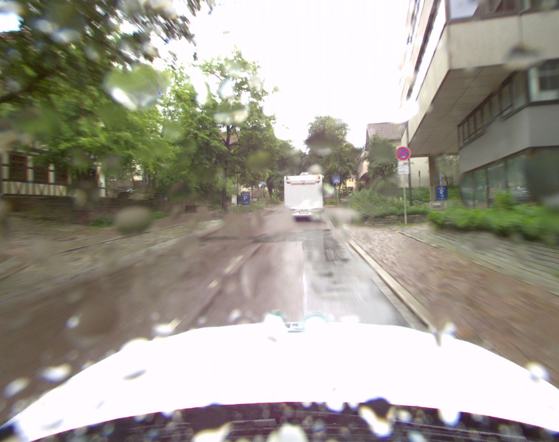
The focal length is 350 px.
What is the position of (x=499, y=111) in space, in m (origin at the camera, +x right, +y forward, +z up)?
(9.47, 14.19, 4.67)

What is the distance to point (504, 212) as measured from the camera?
7.49m

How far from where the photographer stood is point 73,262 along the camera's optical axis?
9.04m

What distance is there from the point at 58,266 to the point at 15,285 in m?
1.85

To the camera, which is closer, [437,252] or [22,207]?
[437,252]

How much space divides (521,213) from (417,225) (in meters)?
5.88

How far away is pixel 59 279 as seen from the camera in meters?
7.25

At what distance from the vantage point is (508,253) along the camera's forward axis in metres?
6.60

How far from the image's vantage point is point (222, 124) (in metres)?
24.8

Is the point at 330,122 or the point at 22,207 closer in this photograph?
the point at 22,207

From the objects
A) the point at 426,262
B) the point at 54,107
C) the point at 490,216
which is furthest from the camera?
the point at 54,107

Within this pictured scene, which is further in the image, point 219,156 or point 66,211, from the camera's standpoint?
point 219,156

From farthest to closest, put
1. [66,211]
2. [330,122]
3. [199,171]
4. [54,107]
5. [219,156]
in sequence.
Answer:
[330,122], [199,171], [219,156], [66,211], [54,107]

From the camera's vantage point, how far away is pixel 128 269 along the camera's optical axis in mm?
7889

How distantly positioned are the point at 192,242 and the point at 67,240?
4749 millimetres

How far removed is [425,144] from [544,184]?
56.7ft

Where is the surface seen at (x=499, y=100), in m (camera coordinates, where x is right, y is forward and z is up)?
(9.42, 14.06, 5.08)

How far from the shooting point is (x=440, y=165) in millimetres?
37926

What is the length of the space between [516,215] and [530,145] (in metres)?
7.00

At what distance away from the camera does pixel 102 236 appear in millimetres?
14180

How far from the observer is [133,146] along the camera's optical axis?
60.7 feet

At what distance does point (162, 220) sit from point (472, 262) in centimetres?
1843

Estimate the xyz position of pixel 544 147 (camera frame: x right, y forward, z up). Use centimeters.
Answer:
(917, 1144, 250)
